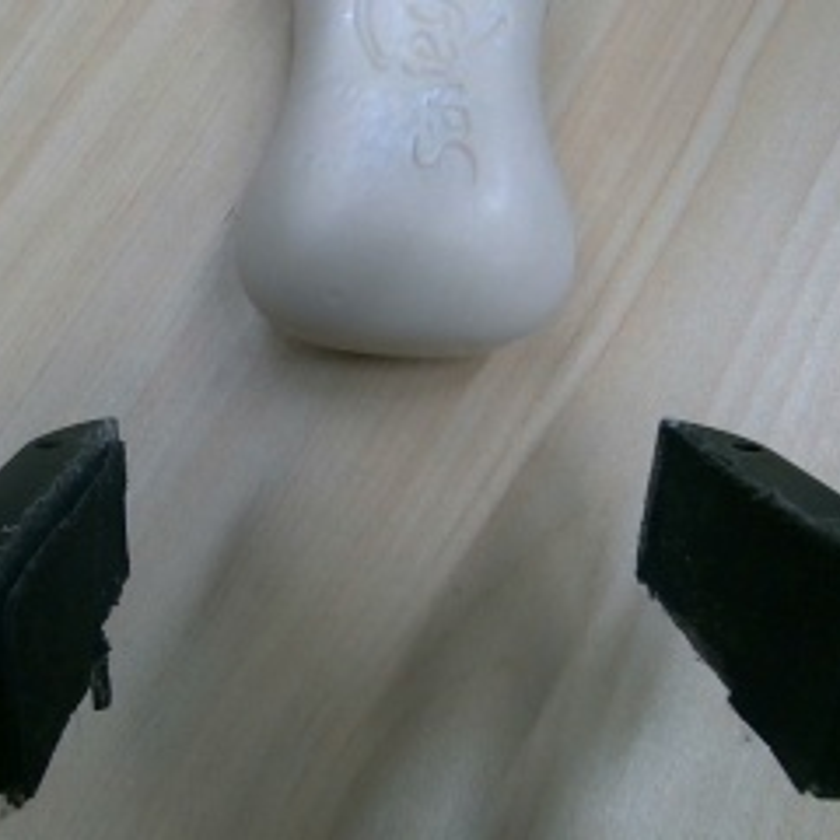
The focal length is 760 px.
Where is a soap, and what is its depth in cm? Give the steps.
Pixel: (411, 173)
Edge pixels: (257, 178), (558, 178)
Size in pixels = 558 - 257 = 301 px
Actual size ≈ 4.4 cm
Depth = focal length * actual size / size in pixels = 760 * 4.4 / 301 = 11.1 cm
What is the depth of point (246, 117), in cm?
14.5
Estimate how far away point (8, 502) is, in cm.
7.5
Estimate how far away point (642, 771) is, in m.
0.118
